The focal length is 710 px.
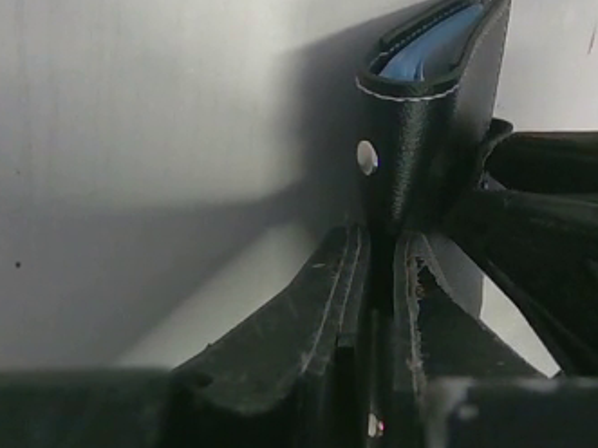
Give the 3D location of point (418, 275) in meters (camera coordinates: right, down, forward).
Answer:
(0.019, 0.008, 0.112)

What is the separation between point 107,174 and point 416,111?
0.177 ft

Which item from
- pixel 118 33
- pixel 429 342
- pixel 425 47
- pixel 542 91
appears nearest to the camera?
pixel 429 342

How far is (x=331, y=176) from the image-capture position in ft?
0.548

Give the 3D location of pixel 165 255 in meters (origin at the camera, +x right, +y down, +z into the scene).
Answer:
(-0.025, 0.005, 0.141)

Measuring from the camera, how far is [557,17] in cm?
21.8

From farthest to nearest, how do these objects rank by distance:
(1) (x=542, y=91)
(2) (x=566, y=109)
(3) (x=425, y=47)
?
(2) (x=566, y=109), (1) (x=542, y=91), (3) (x=425, y=47)

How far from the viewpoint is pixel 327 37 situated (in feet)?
0.480

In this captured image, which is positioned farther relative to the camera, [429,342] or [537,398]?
[429,342]

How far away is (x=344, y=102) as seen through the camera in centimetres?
15.9

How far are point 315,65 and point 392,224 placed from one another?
0.124 ft

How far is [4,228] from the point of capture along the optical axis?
114 mm

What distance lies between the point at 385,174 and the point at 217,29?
0.040m

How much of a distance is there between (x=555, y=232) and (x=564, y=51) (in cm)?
11.5

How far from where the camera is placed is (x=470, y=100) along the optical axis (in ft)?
0.475

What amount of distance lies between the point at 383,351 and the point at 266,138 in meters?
0.050

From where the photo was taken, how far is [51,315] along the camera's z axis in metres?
0.128

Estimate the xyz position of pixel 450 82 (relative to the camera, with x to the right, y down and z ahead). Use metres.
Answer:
(0.028, -0.027, 0.129)

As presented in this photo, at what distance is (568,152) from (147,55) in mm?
102

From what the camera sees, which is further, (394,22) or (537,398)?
(394,22)

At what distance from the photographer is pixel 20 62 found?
105mm

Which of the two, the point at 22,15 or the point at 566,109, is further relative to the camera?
the point at 566,109

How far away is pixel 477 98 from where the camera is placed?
0.153 metres
